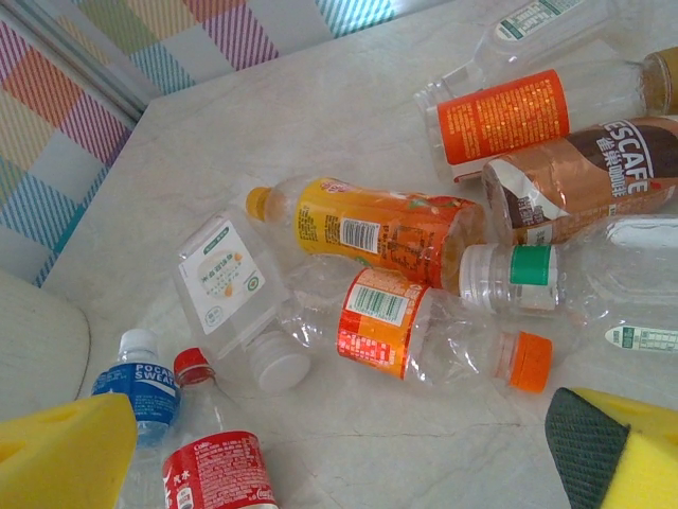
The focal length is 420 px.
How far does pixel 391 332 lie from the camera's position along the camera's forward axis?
0.226 meters

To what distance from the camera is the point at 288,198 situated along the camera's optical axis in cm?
32.3

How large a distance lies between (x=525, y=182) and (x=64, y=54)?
745 millimetres

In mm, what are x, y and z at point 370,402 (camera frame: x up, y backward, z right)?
(-96, -273, 24)

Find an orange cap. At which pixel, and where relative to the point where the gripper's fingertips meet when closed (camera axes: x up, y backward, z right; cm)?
[531,362], offset (-1.9, -12.0, 10.0)

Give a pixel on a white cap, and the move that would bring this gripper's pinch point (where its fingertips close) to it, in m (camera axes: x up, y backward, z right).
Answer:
(282, 363), offset (-0.036, -0.181, -0.036)

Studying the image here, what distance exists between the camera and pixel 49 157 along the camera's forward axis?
0.652 meters

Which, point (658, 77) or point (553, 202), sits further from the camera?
point (658, 77)

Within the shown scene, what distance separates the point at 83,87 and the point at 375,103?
1.821 ft

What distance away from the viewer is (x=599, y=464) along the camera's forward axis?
7.6cm

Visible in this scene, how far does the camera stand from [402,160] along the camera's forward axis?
367mm

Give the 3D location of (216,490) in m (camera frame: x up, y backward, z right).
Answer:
(-0.131, -0.231, -0.066)

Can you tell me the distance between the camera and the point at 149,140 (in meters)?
0.646

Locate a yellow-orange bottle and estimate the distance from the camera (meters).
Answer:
(371, 228), 0.268 meters

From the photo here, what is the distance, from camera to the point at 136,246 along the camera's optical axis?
509mm

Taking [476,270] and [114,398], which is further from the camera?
[476,270]

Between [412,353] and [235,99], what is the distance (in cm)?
47.7

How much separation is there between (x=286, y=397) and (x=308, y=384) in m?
0.020

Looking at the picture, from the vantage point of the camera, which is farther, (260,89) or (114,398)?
(260,89)

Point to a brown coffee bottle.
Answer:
[593,170]

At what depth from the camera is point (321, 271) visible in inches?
10.27

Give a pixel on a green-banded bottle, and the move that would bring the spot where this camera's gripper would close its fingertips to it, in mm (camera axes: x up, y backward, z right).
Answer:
(551,278), offset (24, -117, 109)
